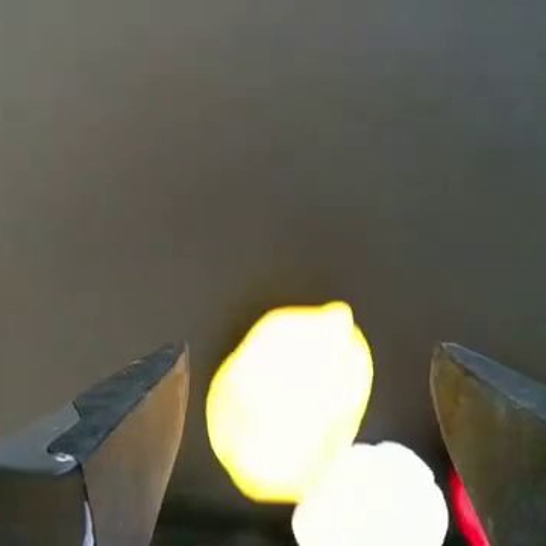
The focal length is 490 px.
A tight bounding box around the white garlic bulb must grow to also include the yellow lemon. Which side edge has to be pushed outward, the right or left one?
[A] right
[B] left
[B]
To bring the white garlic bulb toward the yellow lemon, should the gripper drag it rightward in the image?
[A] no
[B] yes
[A]
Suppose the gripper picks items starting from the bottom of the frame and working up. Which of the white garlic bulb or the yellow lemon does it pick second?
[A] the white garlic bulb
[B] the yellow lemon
[B]
